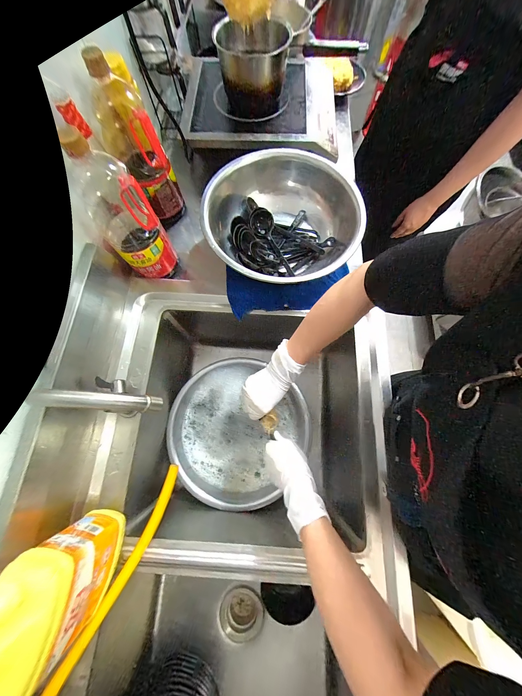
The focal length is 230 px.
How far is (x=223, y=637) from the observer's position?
0.597 meters

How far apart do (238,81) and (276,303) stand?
0.556 meters

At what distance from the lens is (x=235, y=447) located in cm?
65.9

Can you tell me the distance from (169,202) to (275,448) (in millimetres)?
630

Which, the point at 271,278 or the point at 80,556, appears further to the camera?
the point at 271,278

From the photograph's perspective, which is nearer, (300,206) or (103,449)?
(103,449)

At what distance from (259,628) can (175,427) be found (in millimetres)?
586

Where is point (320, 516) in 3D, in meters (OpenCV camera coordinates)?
(0.082, 0.229, 0.317)

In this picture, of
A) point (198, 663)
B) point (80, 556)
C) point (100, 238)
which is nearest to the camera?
point (80, 556)

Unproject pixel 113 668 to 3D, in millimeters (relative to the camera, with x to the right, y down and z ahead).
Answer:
(-324, 705, 510)

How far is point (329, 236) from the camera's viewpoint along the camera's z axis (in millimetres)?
593

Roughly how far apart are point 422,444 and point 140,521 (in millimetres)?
540

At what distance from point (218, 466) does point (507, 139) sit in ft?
3.262

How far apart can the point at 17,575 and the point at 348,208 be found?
2.912 ft

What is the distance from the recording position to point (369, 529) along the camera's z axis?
1.483 ft

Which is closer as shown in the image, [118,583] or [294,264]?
[118,583]

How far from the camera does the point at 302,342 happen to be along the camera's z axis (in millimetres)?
394

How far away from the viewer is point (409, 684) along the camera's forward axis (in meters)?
0.193

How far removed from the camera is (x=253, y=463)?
0.646m

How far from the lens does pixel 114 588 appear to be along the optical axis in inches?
14.70

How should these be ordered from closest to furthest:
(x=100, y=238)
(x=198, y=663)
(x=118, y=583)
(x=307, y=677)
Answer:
(x=118, y=583) < (x=100, y=238) < (x=198, y=663) < (x=307, y=677)

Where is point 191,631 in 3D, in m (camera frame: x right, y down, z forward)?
(-0.180, 0.732, 0.599)

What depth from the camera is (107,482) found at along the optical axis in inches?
17.43
